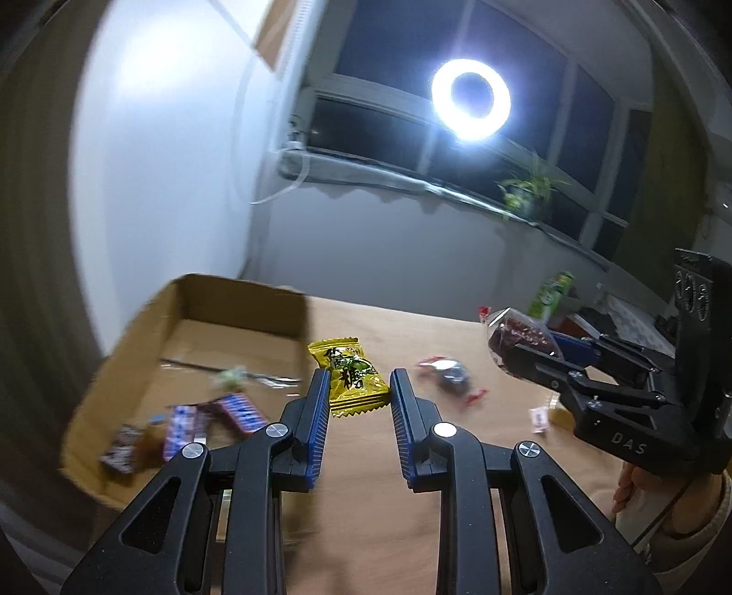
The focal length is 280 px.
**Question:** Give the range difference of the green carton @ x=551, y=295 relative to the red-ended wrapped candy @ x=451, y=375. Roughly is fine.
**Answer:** roughly 25 inches

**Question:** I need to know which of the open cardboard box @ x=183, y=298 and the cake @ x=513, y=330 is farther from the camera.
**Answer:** the open cardboard box

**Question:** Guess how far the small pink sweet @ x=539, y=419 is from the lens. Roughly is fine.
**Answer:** roughly 12 inches

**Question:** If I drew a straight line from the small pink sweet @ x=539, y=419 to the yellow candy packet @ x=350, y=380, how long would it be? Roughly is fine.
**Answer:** roughly 13 inches

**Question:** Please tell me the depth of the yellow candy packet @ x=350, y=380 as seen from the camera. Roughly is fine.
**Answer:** roughly 5 inches

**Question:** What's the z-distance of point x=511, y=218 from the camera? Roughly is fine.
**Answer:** roughly 32 inches

